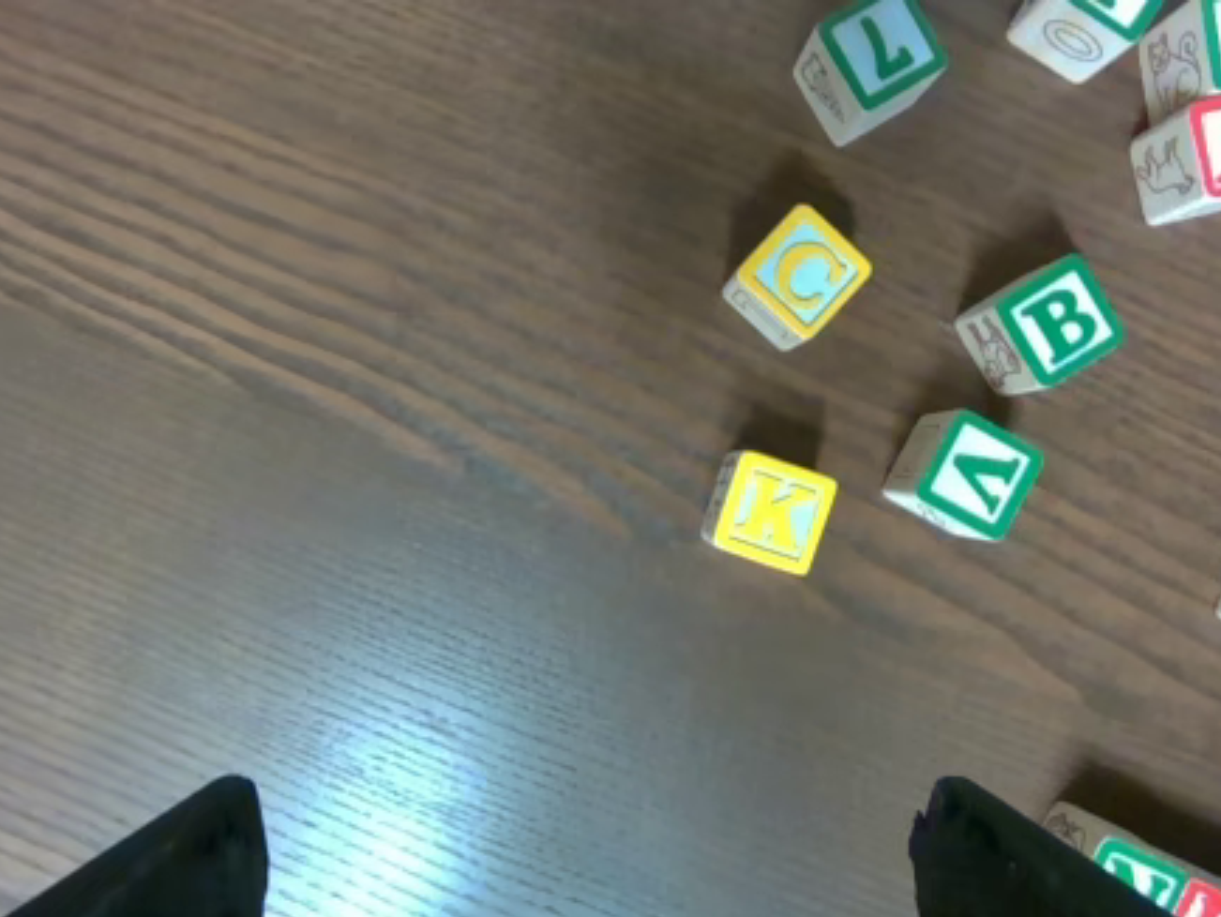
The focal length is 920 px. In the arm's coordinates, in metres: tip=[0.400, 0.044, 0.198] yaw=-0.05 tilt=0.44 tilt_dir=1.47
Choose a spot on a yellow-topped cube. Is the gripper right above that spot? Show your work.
Yellow-topped cube: at (775, 496)
Where the gripper would land: (563, 601)
Error right in the image ≈ 0.061 m
Error up in the image ≈ 0.035 m
Image right, in the arm's axes = (cos(yaw), sin(yaw)) = (cos(-0.05), sin(-0.05)) = (0.999, -0.050)
Image up, in the arm's axes = (-sin(yaw), cos(yaw)) = (0.050, 0.999)
Move = error right × image right + error up × image up = 0.061 × (0.999, -0.050) + 0.035 × (0.050, 0.999) = (0.063, 0.032) m
Goal = tip + move = (0.400, 0.044) + (0.063, 0.032) = (0.463, 0.076) m
Distance to move = √(0.063² + 0.032²) = 0.071 m
Lined up (within 0.02 m)? 0.071 ≥ 0.02, so no
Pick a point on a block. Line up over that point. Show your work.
Block: at (797, 279)
Where the gripper would land: (563, 601)
Error right in the image ≈ 0.067 m
Error up in the image ≈ 0.098 m
Image right, in the arm's axes = (cos(yaw), sin(yaw)) = (cos(-0.05), sin(-0.05)) = (0.999, -0.050)
Image up, in the arm's axes = (-sin(yaw), cos(yaw)) = (0.050, 0.999)
Move = error right × image right + error up × image up = 0.067 × (0.999, -0.050) + 0.098 × (0.050, 0.999) = (0.072, 0.095) m
Goal = tip + move = (0.400, 0.044) + (0.072, 0.095) = (0.472, 0.139) m
Distance to move = √(0.072² + 0.095²) = 0.119 m
Lined up to begin with (within 0.02 m)? 0.119 ≥ 0.02, so no
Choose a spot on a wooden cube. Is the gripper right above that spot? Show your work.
Wooden cube: at (1216, 156)
Where the gripper would land: (563, 601)
Error right in the image ≈ 0.190 m
Error up in the image ≈ 0.138 m
Image right, in the arm's axes = (cos(yaw), sin(yaw)) = (cos(-0.05), sin(-0.05)) = (0.999, -0.050)
Image up, in the arm's axes = (-sin(yaw), cos(yaw)) = (0.050, 0.999)
Move = error right × image right + error up × image up = 0.190 × (0.999, -0.050) + 0.138 × (0.050, 0.999) = (0.197, 0.128) m
Goal = tip + move = (0.400, 0.044) + (0.197, 0.128) = (0.597, 0.172) m
Distance to move = √(0.197² + 0.128²) = 0.235 m
Lined up (within 0.02 m)? 0.235 ≥ 0.02, so no
